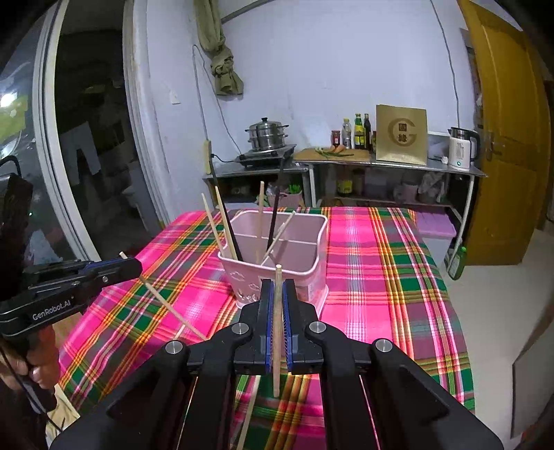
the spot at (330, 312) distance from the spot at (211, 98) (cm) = 161
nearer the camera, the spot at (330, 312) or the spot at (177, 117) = spot at (330, 312)
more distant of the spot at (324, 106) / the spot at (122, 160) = spot at (122, 160)
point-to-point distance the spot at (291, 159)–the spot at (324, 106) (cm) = 49
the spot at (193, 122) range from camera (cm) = 122
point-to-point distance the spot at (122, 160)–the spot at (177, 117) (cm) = 210
